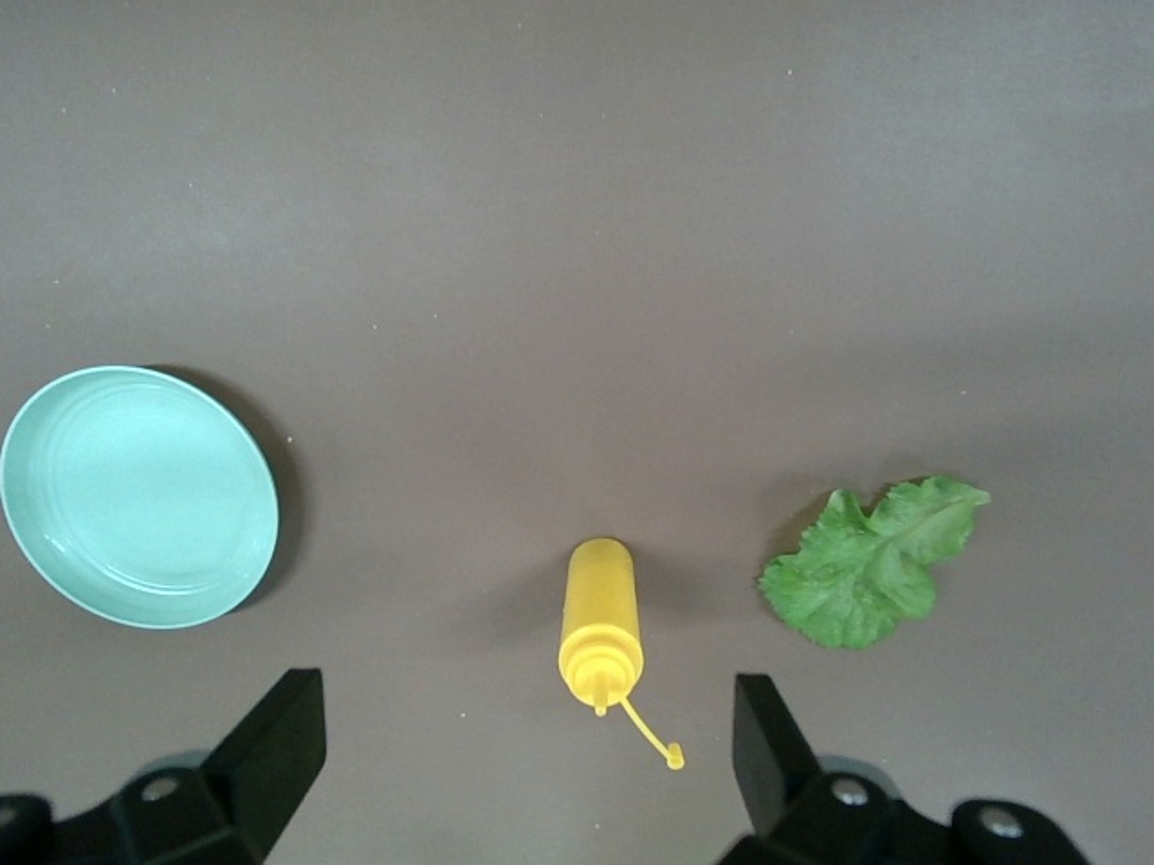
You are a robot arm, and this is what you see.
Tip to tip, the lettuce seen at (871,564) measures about 0.138 m.
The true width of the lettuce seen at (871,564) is 0.098 m.
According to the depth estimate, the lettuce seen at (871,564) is 0.502 m from the camera.
